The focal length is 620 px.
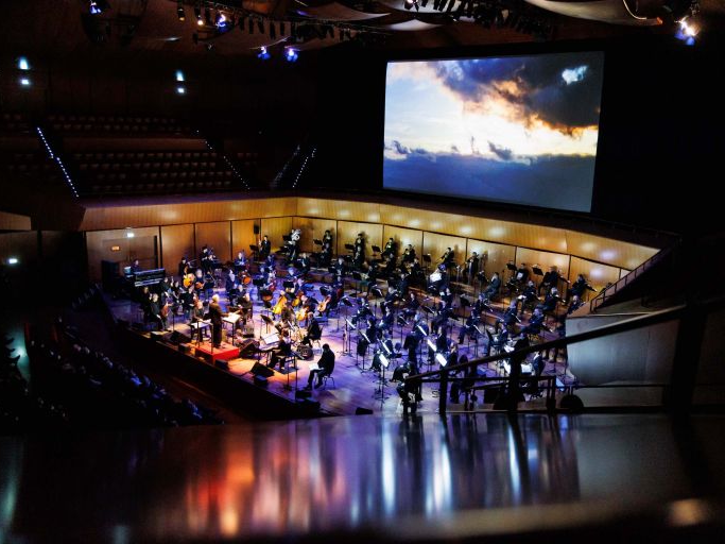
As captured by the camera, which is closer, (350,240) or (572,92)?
(572,92)

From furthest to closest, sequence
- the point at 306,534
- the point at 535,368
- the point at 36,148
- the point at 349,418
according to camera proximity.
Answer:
the point at 36,148, the point at 535,368, the point at 349,418, the point at 306,534

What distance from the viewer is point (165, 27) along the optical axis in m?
16.3

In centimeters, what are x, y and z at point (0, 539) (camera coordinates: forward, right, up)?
(257, -150, -111)

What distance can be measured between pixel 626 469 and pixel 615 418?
38.9 inches

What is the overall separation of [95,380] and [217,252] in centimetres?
1248

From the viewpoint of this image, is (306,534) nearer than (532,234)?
Yes

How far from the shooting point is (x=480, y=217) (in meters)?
18.4

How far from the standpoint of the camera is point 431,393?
11356 mm

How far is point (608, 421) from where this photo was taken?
12.5ft

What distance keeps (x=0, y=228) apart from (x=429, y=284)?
11.8m

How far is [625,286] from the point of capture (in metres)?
10.9

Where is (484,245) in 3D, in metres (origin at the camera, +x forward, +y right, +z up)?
(18.92, 3.74, 0.80)

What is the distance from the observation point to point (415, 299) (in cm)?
1432

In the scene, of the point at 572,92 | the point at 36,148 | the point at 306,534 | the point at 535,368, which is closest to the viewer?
the point at 306,534

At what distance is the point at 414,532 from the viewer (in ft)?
8.52

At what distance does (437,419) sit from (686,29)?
34.5 feet

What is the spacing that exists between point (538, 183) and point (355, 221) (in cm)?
698

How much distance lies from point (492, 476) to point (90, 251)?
17935mm

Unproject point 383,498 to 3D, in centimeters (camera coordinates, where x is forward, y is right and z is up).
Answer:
(298, 10, -109)

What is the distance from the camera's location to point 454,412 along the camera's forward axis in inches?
221

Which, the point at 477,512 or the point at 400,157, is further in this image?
the point at 400,157

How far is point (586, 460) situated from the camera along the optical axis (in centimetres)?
316
